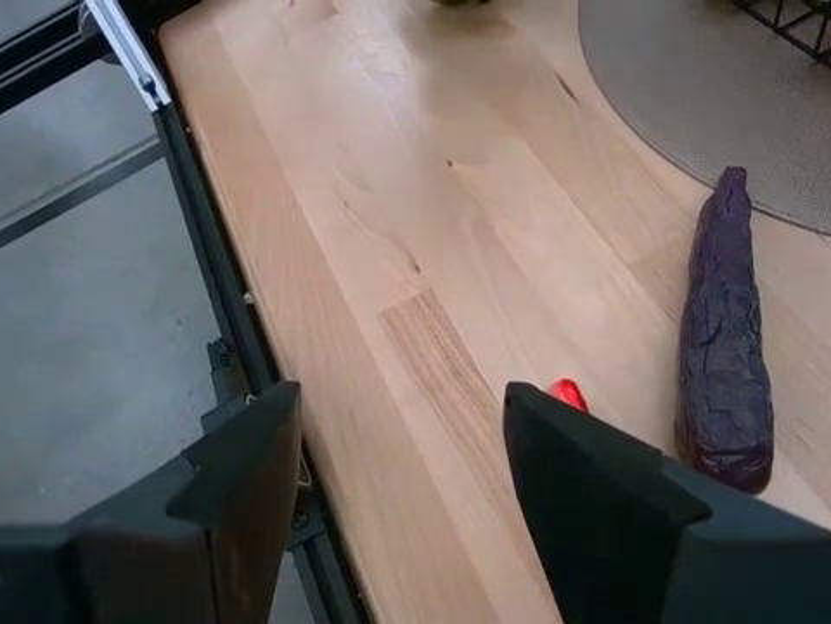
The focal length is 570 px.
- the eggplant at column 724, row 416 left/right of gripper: right
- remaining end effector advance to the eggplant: 10.0 cm
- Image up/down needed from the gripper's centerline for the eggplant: down
